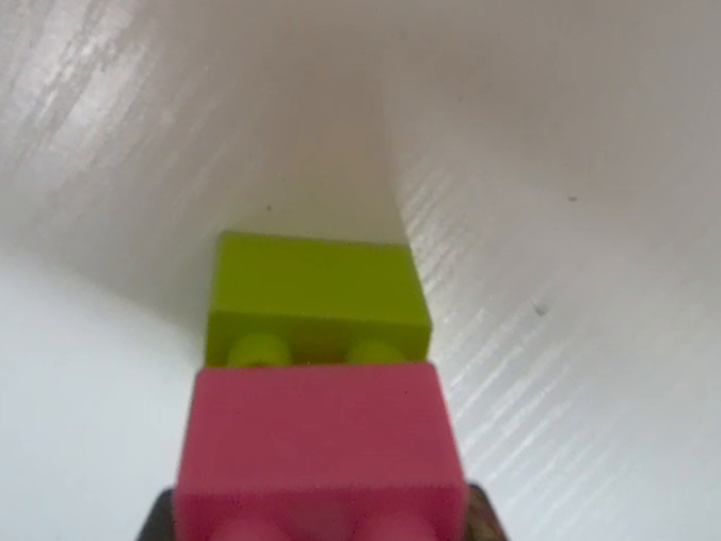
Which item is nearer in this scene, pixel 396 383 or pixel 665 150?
pixel 396 383

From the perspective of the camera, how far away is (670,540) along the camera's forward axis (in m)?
0.171

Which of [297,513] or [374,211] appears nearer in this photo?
[297,513]

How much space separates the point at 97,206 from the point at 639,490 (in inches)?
4.77

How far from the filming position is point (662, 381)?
5.85 inches

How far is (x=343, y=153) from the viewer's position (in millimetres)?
115

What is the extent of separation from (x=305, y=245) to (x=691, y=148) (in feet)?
0.219

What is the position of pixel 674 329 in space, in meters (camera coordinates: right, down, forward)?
(0.058, 0.009, 0.143)

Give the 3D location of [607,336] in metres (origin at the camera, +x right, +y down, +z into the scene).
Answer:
(0.045, 0.010, 0.141)

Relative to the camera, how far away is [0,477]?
0.135 metres

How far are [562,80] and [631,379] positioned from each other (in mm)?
60

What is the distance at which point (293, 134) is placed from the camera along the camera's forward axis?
112 millimetres

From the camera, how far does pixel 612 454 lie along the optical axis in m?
0.156

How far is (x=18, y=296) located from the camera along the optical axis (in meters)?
0.118

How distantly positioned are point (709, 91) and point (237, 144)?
3.06 inches

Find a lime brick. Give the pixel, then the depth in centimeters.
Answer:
(314, 292), 10.8 centimeters

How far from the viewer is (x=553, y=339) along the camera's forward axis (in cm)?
14.0

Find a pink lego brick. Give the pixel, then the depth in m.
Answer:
[323, 467], 0.082 m

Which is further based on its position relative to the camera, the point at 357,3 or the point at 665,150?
the point at 665,150
